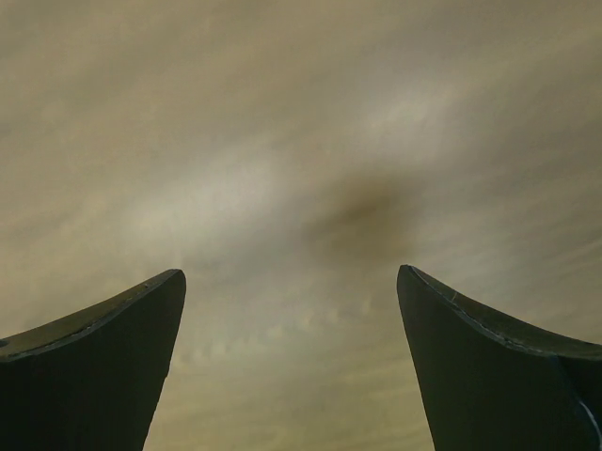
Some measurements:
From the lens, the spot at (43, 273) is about 29.2 cm away.
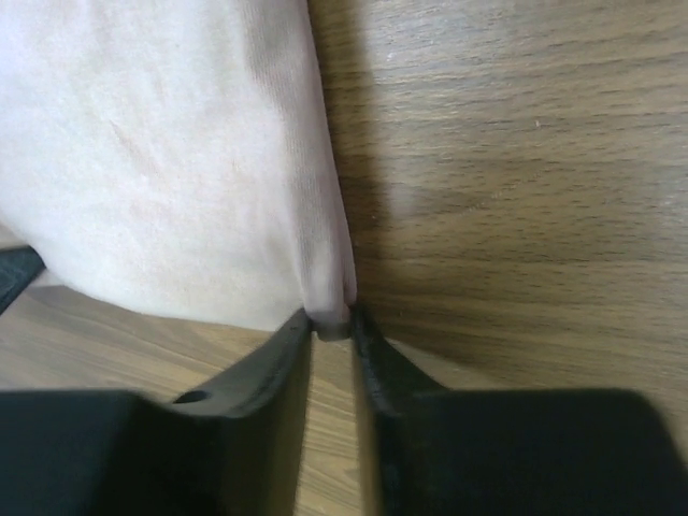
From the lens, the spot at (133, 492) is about 3.2 cm away.
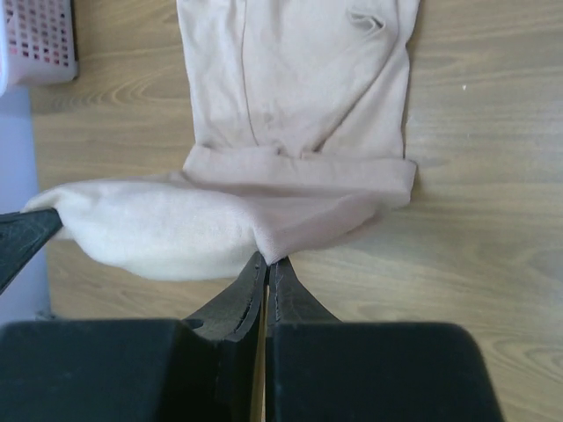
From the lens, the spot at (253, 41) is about 33.7 cm away.
